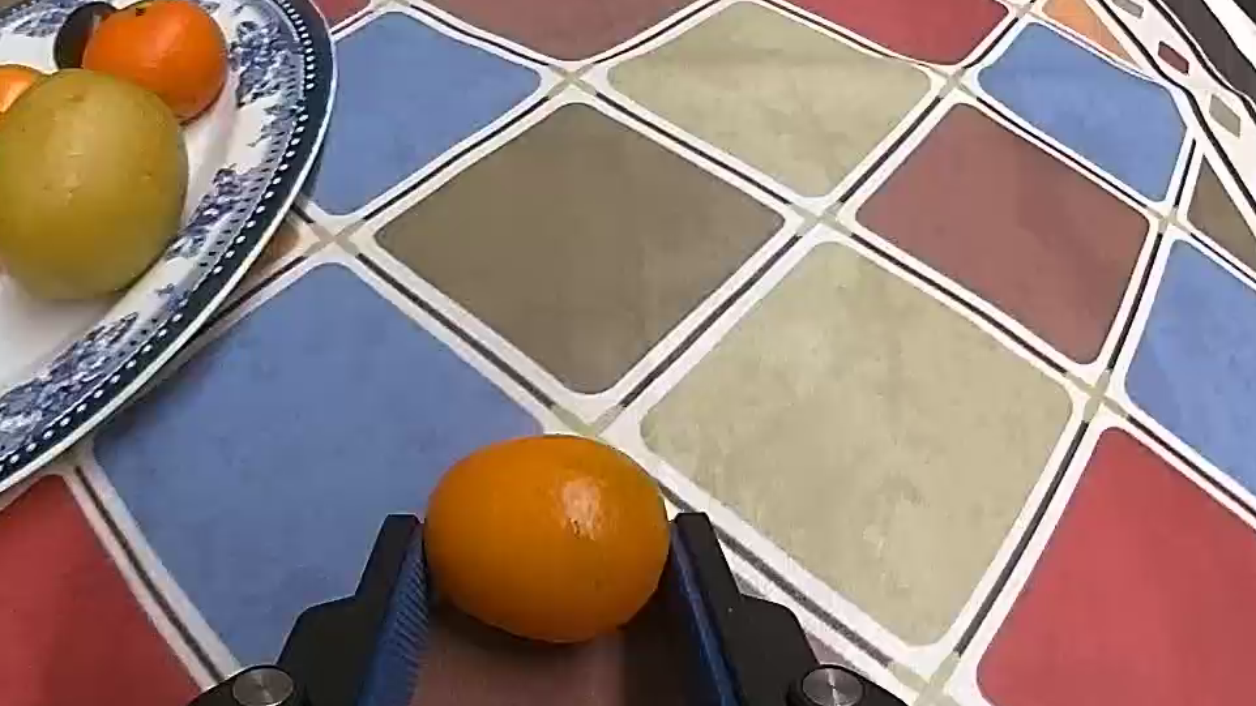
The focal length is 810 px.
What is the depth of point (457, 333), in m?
0.158
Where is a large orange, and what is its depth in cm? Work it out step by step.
Position in the image: (543, 531)
Opposite edges: (429, 506), (662, 564)
Size in the image = √((662 - 429)² + (564 - 506)²) = 240 px
Real size ≈ 3.4 cm
Distance = focal length · real size / size in the image = 810 · 3.4 / 240 = 11.5 cm
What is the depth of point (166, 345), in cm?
14.0
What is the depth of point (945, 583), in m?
0.121
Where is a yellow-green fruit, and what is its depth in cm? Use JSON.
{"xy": [86, 154], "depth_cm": 13.8}
